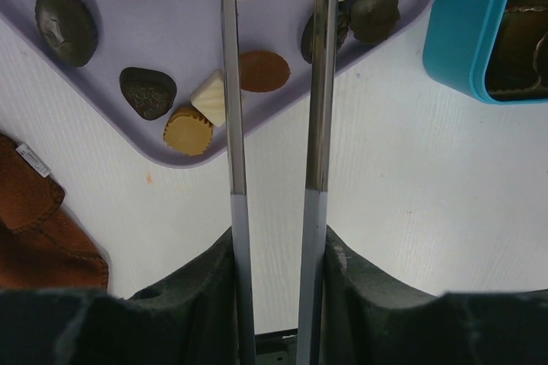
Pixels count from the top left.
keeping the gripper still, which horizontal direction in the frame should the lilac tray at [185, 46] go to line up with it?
right
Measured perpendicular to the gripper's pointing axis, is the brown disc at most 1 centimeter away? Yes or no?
no
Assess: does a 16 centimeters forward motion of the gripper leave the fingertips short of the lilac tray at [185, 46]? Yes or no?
no
